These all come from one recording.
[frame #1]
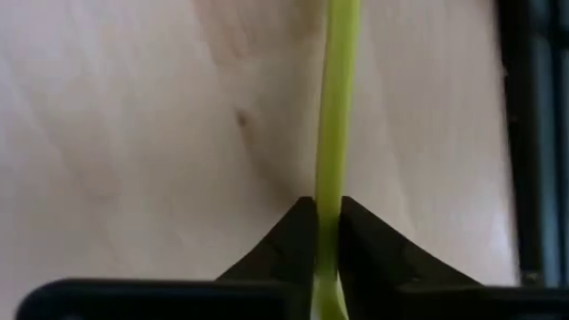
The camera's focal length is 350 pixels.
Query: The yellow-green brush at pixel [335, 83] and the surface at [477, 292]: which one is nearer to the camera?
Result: the surface at [477, 292]
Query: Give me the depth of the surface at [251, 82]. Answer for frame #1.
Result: about 9.8 cm
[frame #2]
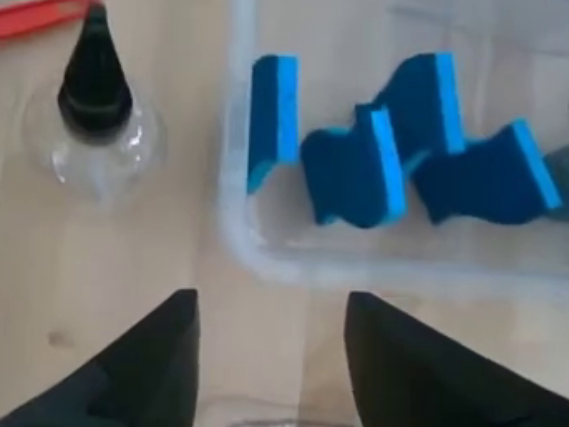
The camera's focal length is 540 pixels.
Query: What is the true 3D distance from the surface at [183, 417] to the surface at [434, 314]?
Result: about 39.3 cm
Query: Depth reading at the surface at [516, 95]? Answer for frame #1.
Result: about 12.4 cm
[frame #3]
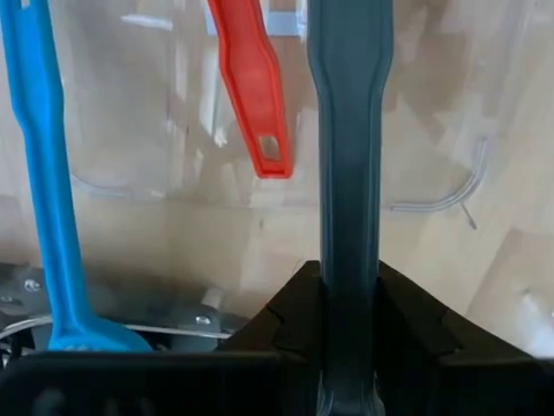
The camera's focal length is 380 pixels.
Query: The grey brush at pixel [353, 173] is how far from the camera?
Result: about 7.6 cm
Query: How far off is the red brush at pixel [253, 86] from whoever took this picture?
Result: about 17.4 cm
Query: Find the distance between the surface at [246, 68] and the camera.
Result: about 17.0 cm
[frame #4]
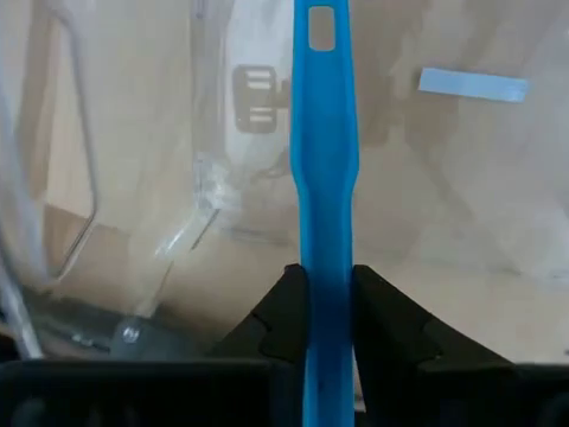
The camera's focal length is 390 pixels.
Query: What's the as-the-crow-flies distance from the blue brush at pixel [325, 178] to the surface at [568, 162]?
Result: about 14.4 cm
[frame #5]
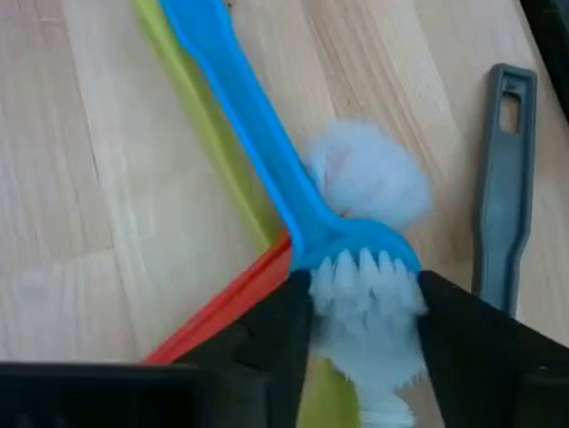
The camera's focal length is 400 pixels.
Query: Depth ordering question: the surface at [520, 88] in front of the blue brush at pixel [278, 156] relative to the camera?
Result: no
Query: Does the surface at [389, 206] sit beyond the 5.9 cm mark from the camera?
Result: yes
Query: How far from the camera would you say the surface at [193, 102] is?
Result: about 15.4 cm
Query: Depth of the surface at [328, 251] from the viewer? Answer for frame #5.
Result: about 11.1 cm
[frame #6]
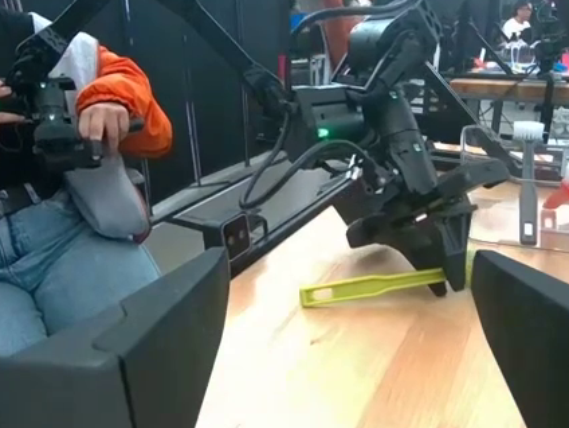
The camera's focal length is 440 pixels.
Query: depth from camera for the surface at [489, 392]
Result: about 30.4 cm
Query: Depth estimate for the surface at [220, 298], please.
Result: about 10.1 cm
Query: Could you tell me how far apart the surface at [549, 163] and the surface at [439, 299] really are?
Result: about 31.9 cm
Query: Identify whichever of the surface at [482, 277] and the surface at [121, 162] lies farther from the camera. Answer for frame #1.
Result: the surface at [482, 277]
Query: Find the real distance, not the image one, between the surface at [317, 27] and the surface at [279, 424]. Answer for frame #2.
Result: about 31.1 cm
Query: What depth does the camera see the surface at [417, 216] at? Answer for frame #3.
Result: about 20.3 cm
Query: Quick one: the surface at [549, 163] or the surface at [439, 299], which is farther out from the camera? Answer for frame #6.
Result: the surface at [549, 163]
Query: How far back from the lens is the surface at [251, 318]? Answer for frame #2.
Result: about 40.1 cm
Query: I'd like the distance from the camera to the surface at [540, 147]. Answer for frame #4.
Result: about 17.3 cm
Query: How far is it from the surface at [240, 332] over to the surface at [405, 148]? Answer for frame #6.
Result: about 22.0 cm
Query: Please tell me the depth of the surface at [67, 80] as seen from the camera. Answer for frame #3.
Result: about 19.0 cm
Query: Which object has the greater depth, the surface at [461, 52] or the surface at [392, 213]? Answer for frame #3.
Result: the surface at [392, 213]
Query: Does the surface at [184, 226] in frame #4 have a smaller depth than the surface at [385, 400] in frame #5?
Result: no
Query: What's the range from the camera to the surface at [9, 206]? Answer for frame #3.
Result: about 23.2 cm
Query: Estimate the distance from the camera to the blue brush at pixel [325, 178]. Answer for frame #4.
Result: about 9.9 cm
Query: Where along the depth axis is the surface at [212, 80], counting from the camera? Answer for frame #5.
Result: about 14.0 cm
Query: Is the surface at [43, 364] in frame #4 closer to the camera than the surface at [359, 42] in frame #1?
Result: yes
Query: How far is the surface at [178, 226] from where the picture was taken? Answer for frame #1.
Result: about 10.6 cm
